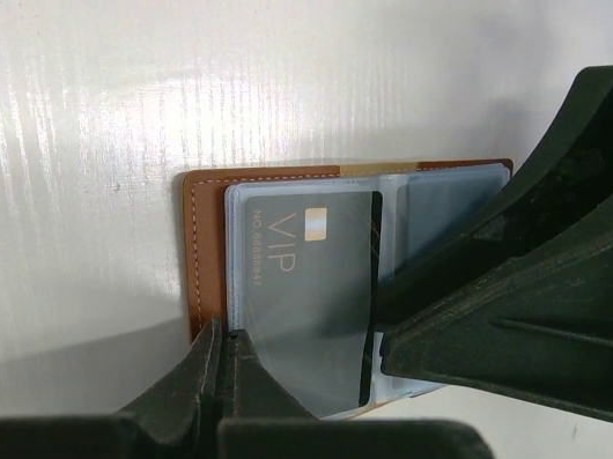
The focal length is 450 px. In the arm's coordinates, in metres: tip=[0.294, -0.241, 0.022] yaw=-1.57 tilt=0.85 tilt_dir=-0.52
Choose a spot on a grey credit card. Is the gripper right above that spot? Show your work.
Grey credit card: pixel (308, 245)
Where the gripper would land: (220, 334)
Error right in the picture ≈ 0.029 m
Error up in the picture ≈ 0.029 m
Picture right, in the arm's axes = (cos(yaw), sin(yaw)) = (cos(-1.57), sin(-1.57)) = (0.001, -1.000)
Picture up, in the arm's axes = (-sin(yaw), cos(yaw)) = (1.000, 0.001)
Move = error right · picture right + error up · picture up = 0.029 · (0.001, -1.000) + 0.029 · (1.000, 0.001) = (0.029, -0.029) m
Goal = tip + move = (0.294, -0.241) + (0.029, -0.029) = (0.323, -0.270) m
Length of the move = √(0.029² + (-0.029)²) = 0.041 m
Lined up (within 0.02 m)? 0.041 ≥ 0.02, so no
